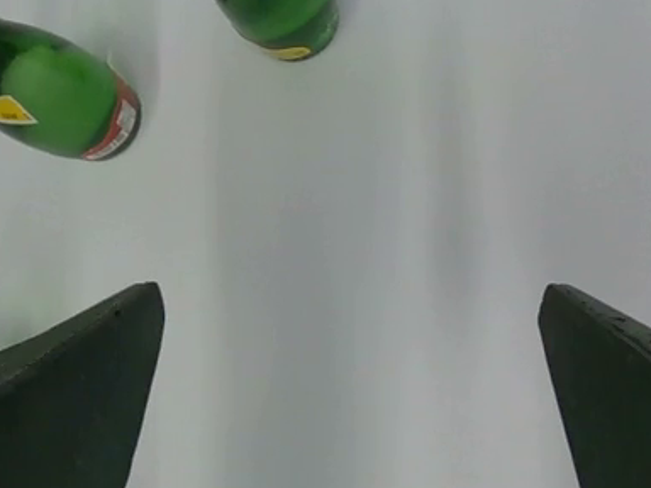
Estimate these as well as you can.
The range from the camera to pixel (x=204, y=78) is 0.451 m.
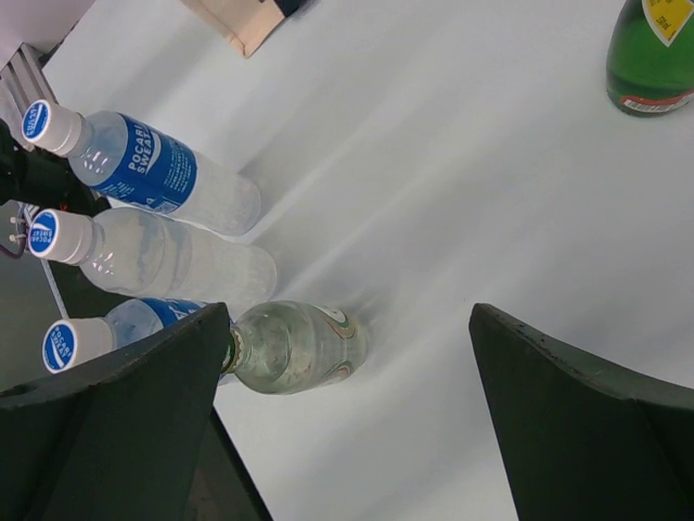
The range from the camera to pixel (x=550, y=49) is 0.353 m.
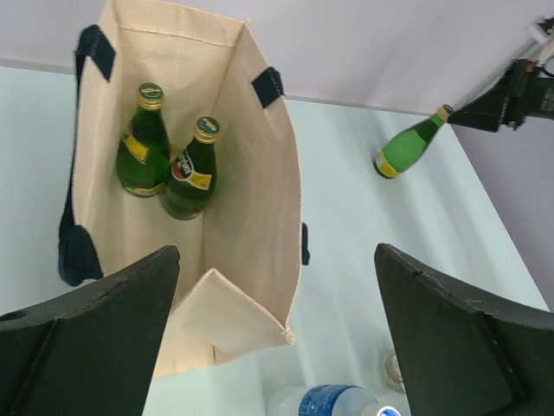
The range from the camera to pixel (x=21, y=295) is 0.389 m.
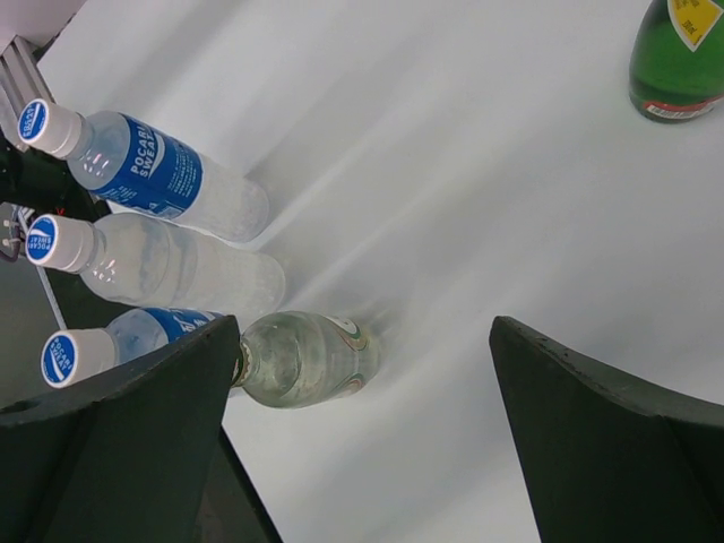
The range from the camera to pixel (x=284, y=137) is 0.450 m.
